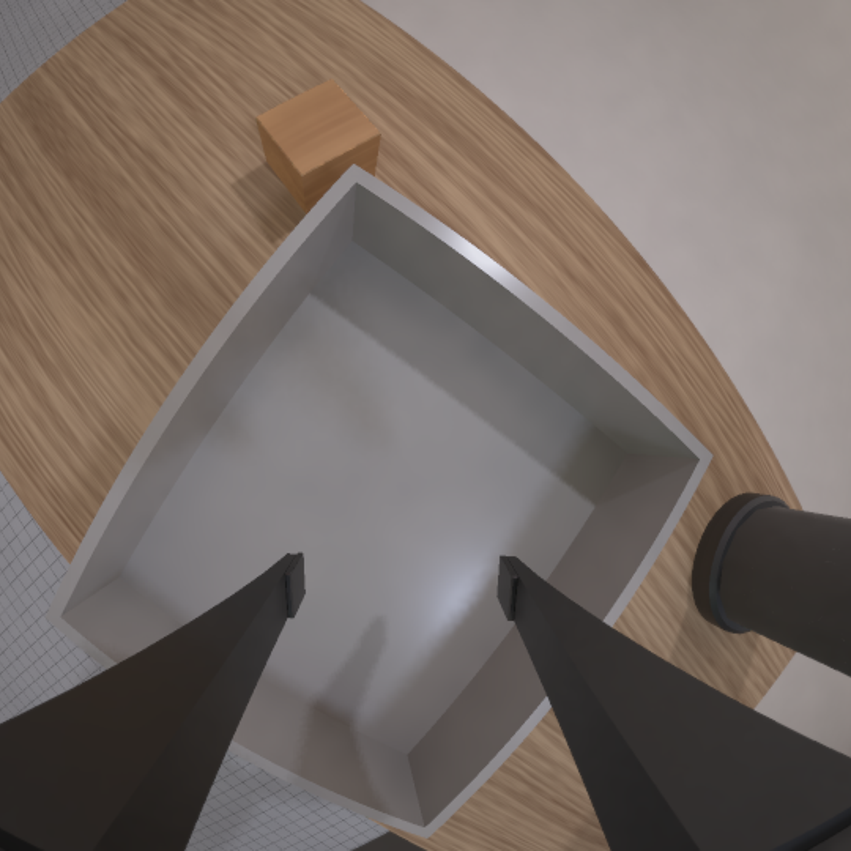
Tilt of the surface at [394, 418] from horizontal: 0°
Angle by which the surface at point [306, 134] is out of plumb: 90°
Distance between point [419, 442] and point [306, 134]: 148 mm
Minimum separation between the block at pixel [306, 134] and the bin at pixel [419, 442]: 19 mm
